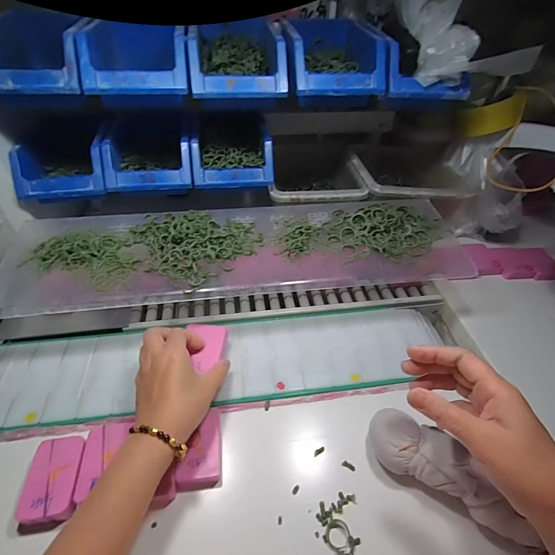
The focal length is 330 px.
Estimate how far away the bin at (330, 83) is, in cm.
50.4
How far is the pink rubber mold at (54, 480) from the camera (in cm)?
33.2
